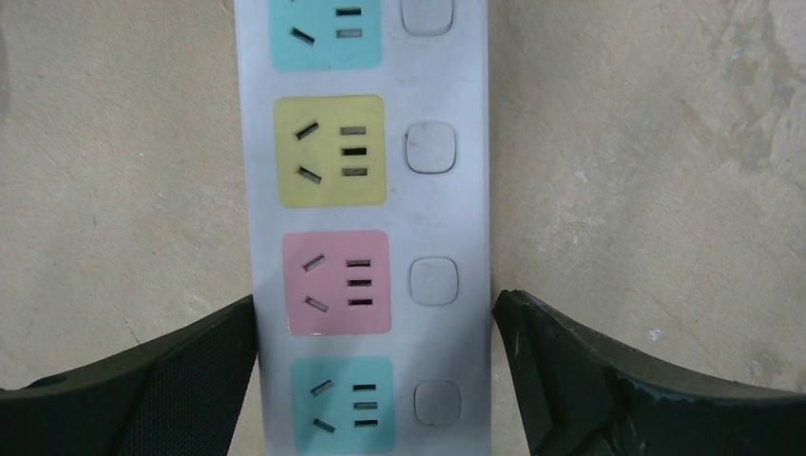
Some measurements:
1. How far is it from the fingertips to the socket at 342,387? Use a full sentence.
The socket at 342,387 is located 34 mm from the end effector's fingertips.
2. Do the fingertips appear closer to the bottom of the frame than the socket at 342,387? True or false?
False.
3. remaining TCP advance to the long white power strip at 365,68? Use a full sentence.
Counting only the direction the gripper points, the long white power strip at 365,68 is ahead of the jaw tips by 36 mm.
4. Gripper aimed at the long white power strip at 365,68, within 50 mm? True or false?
false
